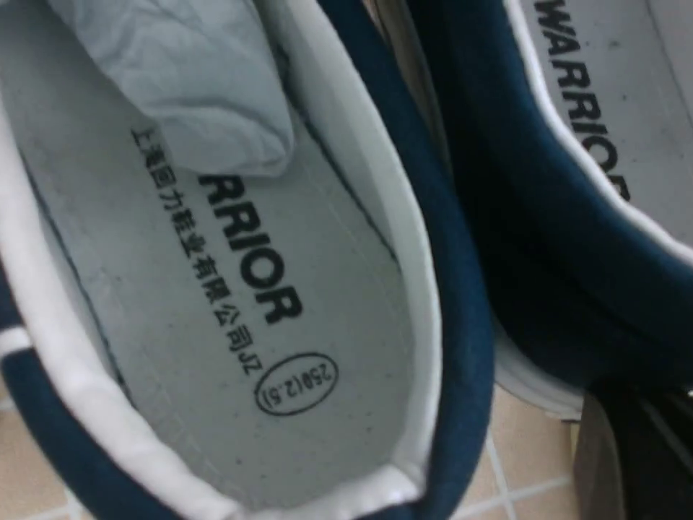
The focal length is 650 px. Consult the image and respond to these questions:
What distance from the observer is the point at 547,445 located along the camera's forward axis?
0.758 feet

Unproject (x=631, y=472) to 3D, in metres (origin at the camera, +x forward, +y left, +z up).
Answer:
(0.086, -0.038, -0.029)

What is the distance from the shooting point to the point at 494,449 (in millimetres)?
230

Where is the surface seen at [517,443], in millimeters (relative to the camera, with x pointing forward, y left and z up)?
(231, -61, -66)

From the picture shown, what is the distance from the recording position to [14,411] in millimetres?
228

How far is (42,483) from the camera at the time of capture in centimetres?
22.4

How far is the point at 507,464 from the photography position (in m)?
0.229

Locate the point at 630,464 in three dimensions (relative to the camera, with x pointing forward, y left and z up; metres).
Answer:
(0.087, -0.039, -0.028)

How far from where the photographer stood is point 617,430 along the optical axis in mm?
94

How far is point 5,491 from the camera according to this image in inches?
8.80

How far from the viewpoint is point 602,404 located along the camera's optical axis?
0.333 ft

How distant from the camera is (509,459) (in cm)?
23.0
